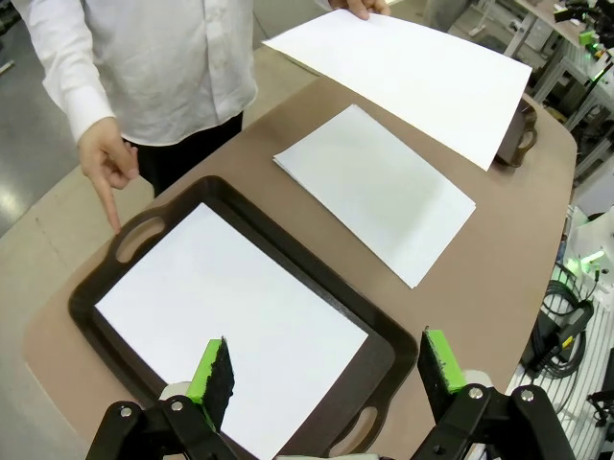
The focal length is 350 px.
measured depth of the surface at (131,96):
46.0 centimeters.
the surface at (43,184) observed depth:
135.2 centimeters.
range to the surface at (300,70):
203.8 centimeters.
depth excess of the surface at (19,253) over the surface at (76,33):
87.4 centimeters.
the surface at (59,149) camera distance:
144.7 centimeters.
